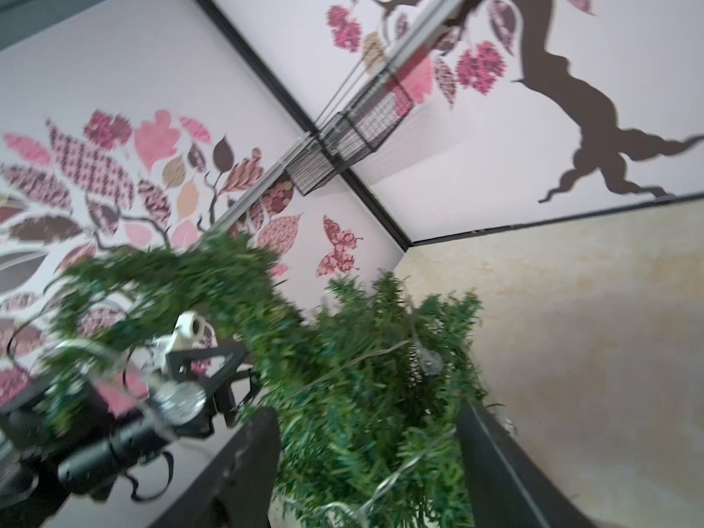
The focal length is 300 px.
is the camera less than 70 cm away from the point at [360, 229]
Nope
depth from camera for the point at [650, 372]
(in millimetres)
306 mm
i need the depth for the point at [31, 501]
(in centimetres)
32.6 cm
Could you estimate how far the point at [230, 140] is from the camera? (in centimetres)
78.8 cm
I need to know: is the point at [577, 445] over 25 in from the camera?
Nope
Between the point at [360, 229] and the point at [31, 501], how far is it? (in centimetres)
79.3 cm
